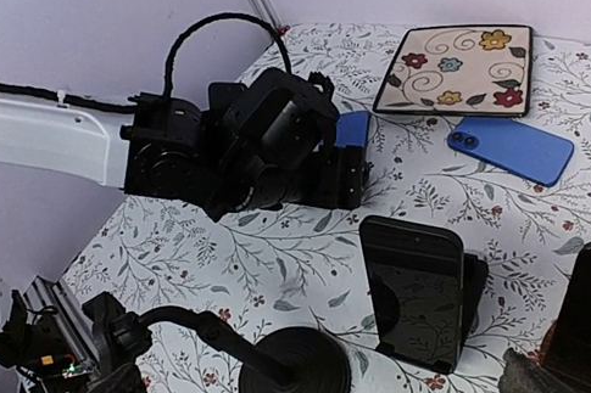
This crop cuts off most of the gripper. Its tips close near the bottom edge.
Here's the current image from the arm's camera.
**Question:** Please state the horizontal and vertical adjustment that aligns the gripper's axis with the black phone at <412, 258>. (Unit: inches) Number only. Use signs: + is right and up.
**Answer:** (+2.3, -2.8)

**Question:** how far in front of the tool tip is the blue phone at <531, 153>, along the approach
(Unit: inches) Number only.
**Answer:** 13.0

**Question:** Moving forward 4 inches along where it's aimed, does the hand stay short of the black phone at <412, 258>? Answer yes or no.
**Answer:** Yes

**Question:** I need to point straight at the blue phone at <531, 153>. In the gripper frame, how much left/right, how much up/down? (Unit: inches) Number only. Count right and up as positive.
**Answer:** (+9.4, -2.7)

